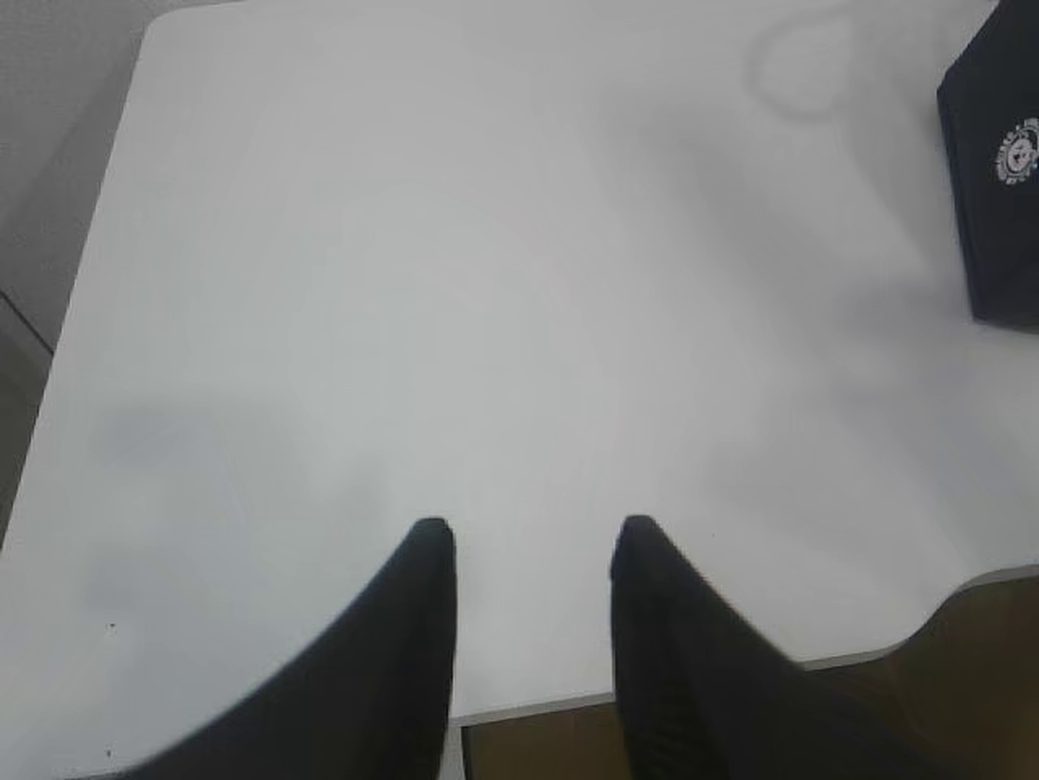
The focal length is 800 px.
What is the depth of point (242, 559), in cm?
40.1
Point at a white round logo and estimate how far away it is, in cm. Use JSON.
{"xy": [1018, 153], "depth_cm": 43.0}
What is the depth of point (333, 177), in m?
0.557
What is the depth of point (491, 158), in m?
0.561
